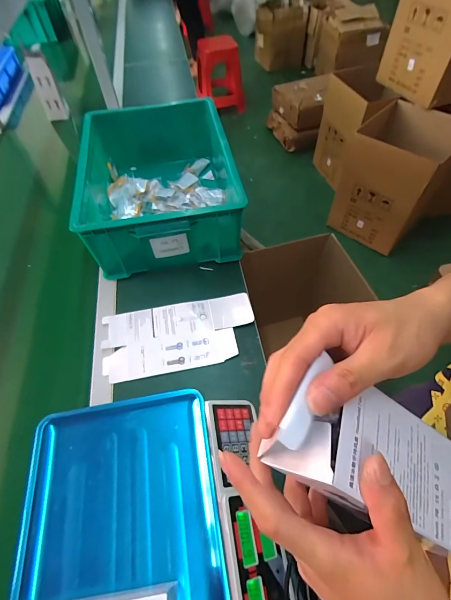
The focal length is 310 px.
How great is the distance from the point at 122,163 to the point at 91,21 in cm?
49.4

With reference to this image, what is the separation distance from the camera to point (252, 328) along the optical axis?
2.152ft

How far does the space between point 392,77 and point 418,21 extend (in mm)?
258

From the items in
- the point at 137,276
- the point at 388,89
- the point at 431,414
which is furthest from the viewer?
the point at 388,89

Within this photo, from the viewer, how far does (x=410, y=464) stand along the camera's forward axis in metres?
0.20

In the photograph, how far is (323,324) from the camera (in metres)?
0.20

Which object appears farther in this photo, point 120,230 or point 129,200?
point 129,200

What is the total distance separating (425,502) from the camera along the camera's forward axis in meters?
0.20

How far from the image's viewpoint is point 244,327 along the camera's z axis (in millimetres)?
656

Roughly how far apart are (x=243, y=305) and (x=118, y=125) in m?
0.69

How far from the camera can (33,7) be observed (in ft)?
5.57

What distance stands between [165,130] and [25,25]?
1567mm

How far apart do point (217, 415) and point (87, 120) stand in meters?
0.87

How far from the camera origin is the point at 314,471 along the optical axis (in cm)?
18.0

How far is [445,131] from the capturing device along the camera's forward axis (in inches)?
58.12

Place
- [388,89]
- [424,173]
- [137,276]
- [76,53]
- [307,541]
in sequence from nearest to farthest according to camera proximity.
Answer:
[307,541], [137,276], [424,173], [388,89], [76,53]

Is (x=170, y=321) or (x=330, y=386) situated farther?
(x=170, y=321)

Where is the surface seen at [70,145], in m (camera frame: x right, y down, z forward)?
(-0.677, -0.673, 1.352)

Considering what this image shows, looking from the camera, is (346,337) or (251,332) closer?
(346,337)

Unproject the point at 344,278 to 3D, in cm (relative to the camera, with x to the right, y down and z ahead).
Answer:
(51.0, -9.0, 134.1)

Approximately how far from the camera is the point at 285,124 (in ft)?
7.85

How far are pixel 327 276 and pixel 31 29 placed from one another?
83.69 inches

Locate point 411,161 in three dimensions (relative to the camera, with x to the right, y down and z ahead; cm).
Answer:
(86.2, -64.4, 145.4)
